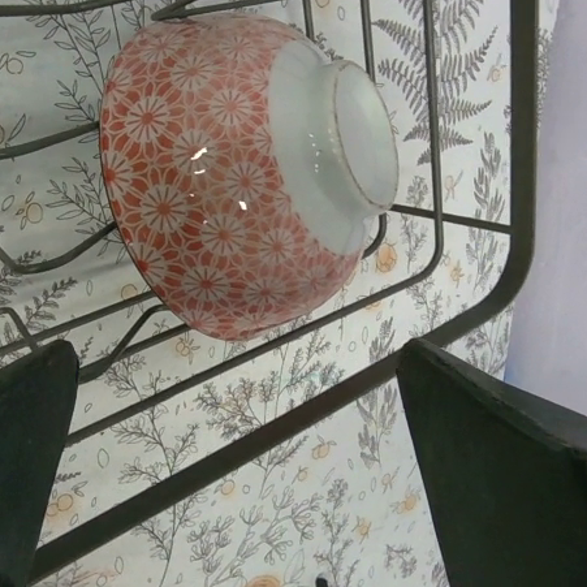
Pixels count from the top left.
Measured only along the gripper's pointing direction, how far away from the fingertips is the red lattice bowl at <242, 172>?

Around 1.5in to go.

